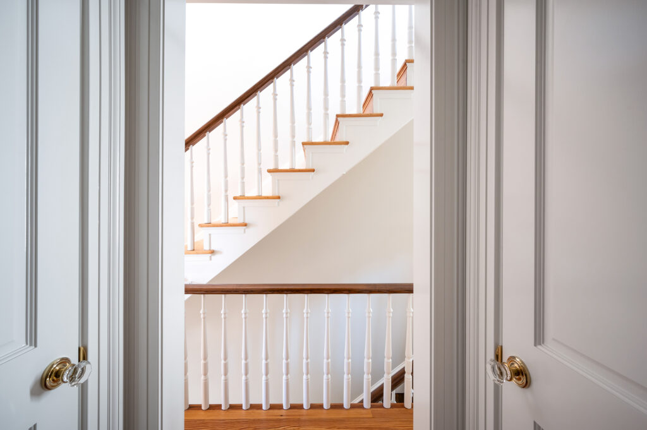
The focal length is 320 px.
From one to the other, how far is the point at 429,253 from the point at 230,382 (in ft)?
8.82

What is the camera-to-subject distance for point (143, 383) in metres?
0.89

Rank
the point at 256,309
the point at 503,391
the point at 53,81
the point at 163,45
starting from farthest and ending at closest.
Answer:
the point at 256,309, the point at 163,45, the point at 503,391, the point at 53,81

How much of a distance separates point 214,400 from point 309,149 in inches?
101

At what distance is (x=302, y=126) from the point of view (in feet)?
11.0

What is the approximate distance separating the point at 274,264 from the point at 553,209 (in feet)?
9.08

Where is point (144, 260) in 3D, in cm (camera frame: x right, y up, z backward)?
(-49, -12, -88)

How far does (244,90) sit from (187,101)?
1.93 feet

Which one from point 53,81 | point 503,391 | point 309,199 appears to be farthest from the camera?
point 309,199

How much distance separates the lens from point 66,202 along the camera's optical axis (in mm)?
672

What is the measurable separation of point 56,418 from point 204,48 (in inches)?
133

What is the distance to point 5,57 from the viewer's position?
1.81ft

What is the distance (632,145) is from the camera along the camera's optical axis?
0.45 metres

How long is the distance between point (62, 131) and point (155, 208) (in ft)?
0.94

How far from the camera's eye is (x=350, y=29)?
309 centimetres

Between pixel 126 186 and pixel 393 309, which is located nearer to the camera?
pixel 126 186

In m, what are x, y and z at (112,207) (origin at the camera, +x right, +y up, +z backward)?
(-0.53, 0.02, -0.81)

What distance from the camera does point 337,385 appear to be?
3.03m

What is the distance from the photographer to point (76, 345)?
0.71 metres

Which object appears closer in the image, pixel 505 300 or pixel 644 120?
pixel 644 120

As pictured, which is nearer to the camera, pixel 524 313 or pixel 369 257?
pixel 524 313

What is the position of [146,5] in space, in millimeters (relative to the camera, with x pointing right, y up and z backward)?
(-487, 578, -887)

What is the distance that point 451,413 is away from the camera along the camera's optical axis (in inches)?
36.5
